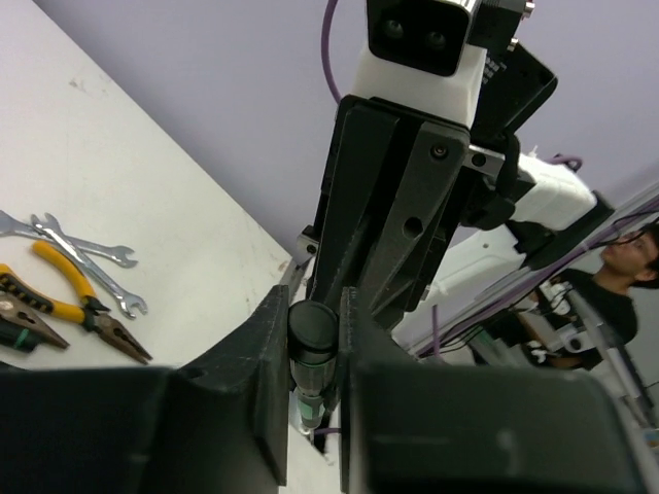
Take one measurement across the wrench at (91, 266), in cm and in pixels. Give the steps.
Real size: about 12.5 cm
Edges: (45, 221), (132, 306)
Apparent size = sqrt((132 - 45)^2 + (306 - 221)^2) = 122 px
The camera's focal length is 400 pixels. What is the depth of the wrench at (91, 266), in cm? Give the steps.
Distance from the camera = focal length * real size / apparent size = 400 * 12.5 / 122 = 41.0 cm
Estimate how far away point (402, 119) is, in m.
0.174
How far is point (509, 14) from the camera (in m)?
0.152
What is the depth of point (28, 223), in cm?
40.9
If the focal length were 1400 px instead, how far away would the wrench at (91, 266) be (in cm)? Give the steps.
Distance from the camera = focal length * real size / apparent size = 1400 * 12.5 / 122 = 143.4 cm
